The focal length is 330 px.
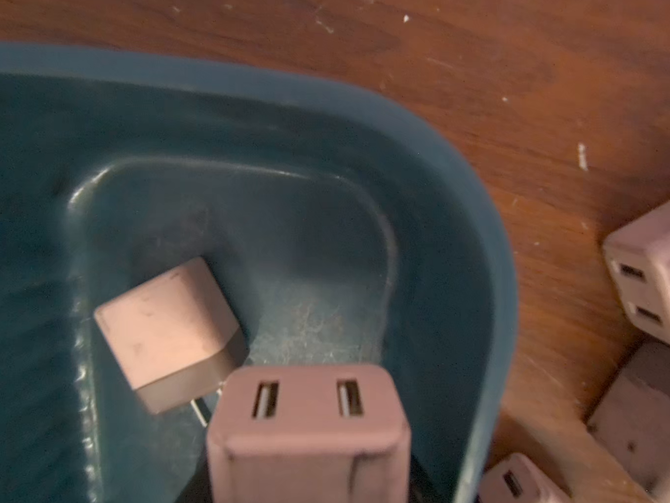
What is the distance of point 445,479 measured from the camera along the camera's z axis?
9.9 centimetres

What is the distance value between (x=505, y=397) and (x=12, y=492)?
21.3 centimetres

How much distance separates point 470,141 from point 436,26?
0.133 feet

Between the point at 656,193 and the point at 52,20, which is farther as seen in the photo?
the point at 656,193

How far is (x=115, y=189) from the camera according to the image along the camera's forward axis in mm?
128

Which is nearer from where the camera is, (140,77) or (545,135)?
(140,77)

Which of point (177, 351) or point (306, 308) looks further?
point (306, 308)

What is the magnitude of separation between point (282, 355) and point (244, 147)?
0.084 metres

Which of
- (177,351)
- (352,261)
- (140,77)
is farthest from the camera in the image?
(352,261)

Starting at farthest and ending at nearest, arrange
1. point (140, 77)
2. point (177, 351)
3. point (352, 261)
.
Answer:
point (352, 261) → point (177, 351) → point (140, 77)

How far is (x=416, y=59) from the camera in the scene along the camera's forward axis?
0.410ft

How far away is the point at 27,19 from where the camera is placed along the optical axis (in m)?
0.117

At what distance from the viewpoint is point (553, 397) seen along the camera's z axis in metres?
0.157

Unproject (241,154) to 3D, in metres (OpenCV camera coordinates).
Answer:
(-0.037, -0.035, 0.126)

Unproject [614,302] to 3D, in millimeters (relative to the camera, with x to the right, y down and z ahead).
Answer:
(114, 20, 148)

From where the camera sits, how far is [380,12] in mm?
121

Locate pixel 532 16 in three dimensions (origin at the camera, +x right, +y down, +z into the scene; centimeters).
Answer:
(6.9, -7.8, 12.4)

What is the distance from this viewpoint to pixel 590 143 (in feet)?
0.439

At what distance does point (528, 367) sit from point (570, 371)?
18mm

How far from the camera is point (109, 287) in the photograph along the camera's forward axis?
0.448ft

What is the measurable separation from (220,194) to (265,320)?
54 mm

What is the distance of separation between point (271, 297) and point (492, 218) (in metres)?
0.093

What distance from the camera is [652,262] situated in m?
0.120
